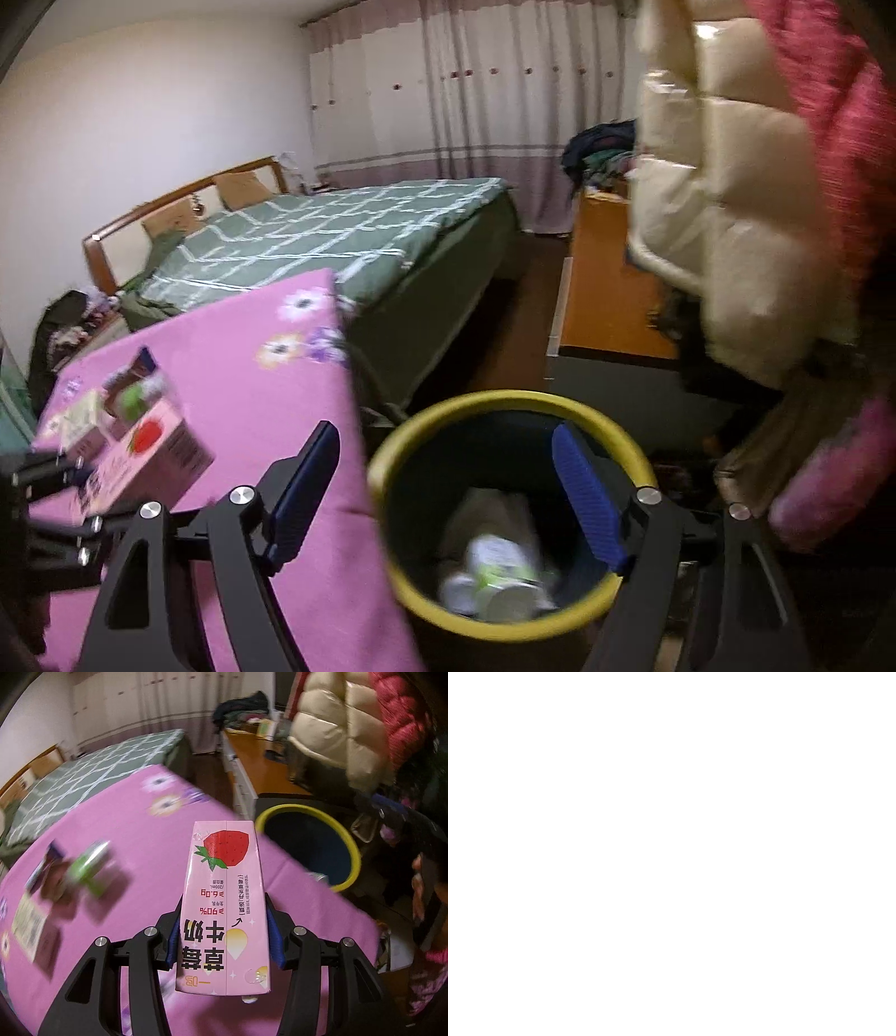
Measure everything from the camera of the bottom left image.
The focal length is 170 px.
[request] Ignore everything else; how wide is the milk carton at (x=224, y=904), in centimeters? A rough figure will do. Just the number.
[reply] 5
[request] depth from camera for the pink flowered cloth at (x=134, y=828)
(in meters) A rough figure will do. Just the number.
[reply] 0.25
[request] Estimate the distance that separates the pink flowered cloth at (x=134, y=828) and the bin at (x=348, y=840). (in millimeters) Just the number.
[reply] 433
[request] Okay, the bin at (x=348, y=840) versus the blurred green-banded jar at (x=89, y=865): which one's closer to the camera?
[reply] blurred green-banded jar
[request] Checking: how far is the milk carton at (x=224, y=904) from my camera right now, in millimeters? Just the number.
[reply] 94
